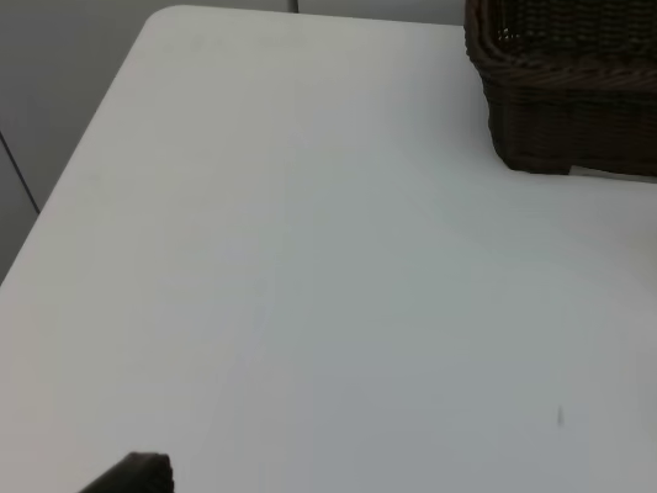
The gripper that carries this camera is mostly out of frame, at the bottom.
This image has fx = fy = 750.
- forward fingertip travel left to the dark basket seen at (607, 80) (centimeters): 35.8
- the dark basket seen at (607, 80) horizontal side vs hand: right
